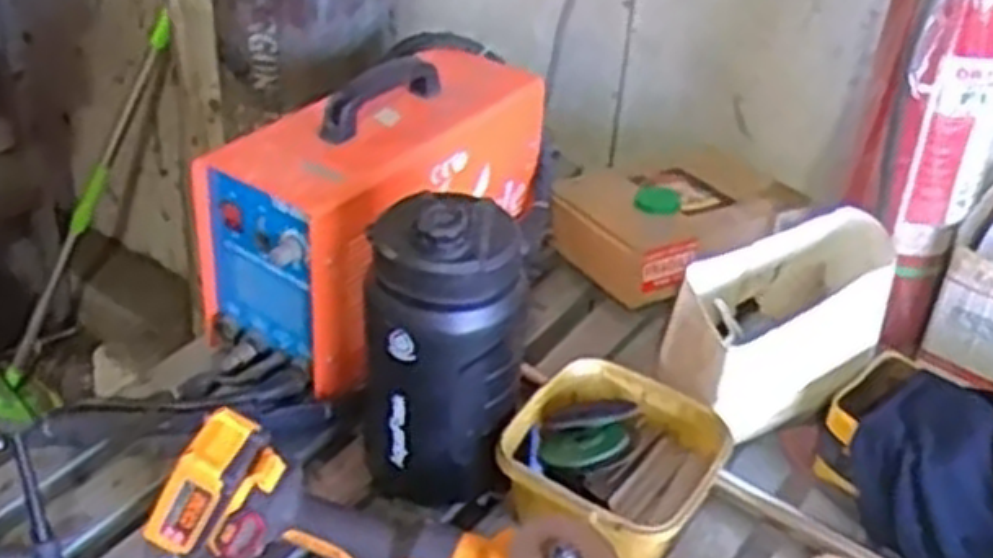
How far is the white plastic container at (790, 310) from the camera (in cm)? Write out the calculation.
Edges: (657, 374), (893, 282)
Physical span ≈ 25.0 cm
Span in pixels = √((893 − 657)² + (374 − 282)²) = 253 px
Focal length ≈ 1110 px
Distance = focal length × physical span ÷ span in pixels = 1110 × 25.0 ÷ 253 = 109.7 cm
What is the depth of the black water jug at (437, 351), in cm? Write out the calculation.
Edges: (445, 193), (445, 507)
Physical span ≈ 27.9 cm
Span in pixels = 507 − 193 = 314 px
Distance = focal length × physical span ÷ span in pixels = 1110 × 27.9 ÷ 314 = 98.6 cm
